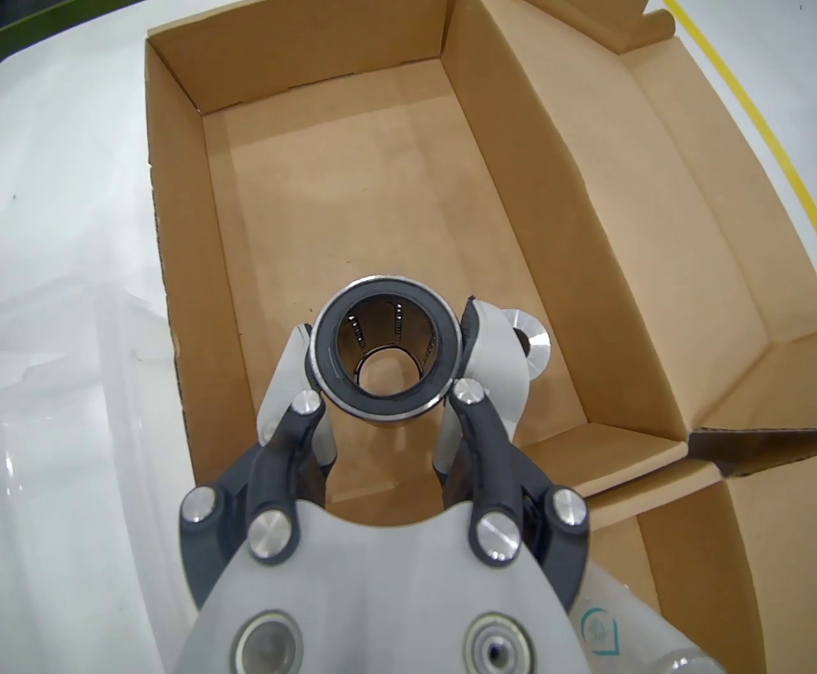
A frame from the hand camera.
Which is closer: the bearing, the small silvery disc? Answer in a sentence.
The bearing is nearer.

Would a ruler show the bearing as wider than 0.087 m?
no

